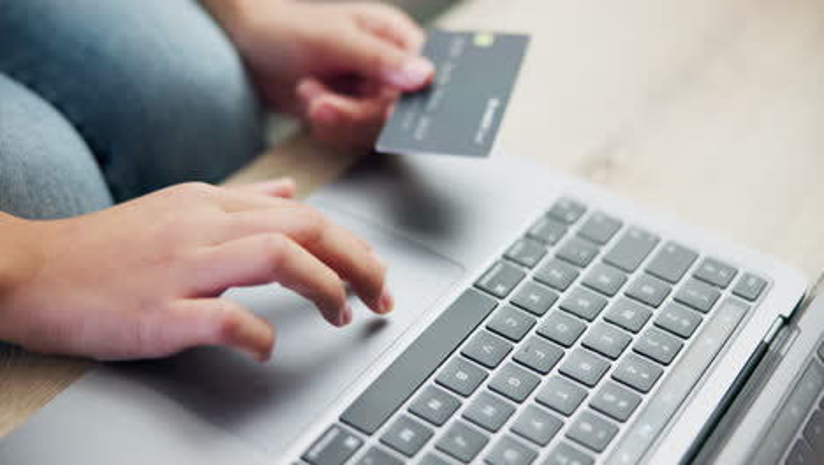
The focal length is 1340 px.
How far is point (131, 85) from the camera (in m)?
0.597
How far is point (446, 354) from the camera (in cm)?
50.7
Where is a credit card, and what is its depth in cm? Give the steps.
Pixel: (456, 95)
Opposite edges: (404, 154), (515, 34)
Apparent size = sqrt((515 - 404)^2 + (154 - 34)^2) = 163 px
Actual size: about 7.3 cm
Distance from the camera = focal length * actual size / apparent size = 1340 * 7.3 / 163 = 60.0 cm
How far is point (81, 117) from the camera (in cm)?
59.0
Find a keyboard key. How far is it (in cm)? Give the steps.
Pixel: (418, 361)
Opposite edges: (354, 427), (485, 295)
Apparent size = sqrt((485 - 354)^2 + (427 - 295)^2) = 186 px
Actual size: about 7.0 cm
Distance from the camera = focal length * actual size / apparent size = 1340 * 7.0 / 186 = 50.4 cm
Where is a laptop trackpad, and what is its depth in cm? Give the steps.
Pixel: (298, 347)
Opposite edges: (192, 411), (453, 263)
Apparent size = sqrt((453 - 192)^2 + (411 - 263)^2) = 300 px
Actual size: about 11.3 cm
Distance from the camera = focal length * actual size / apparent size = 1340 * 11.3 / 300 = 50.5 cm
